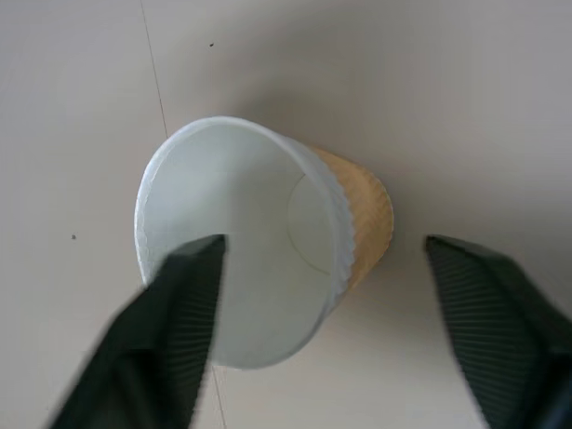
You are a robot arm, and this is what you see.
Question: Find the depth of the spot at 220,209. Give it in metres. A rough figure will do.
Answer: 0.15 m

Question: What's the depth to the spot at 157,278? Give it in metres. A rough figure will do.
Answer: 0.07 m

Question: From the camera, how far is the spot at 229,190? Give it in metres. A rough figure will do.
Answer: 0.15 m

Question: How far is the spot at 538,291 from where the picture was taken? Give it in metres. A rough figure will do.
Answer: 0.07 m

